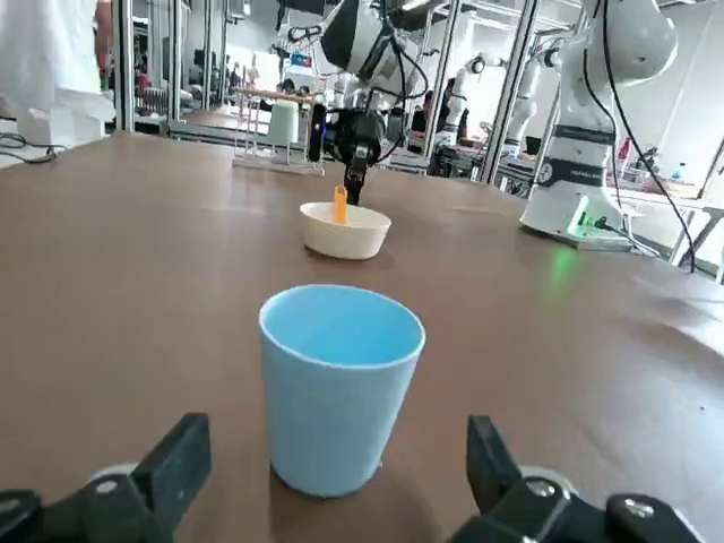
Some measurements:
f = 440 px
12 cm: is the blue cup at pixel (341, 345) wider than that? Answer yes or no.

No.

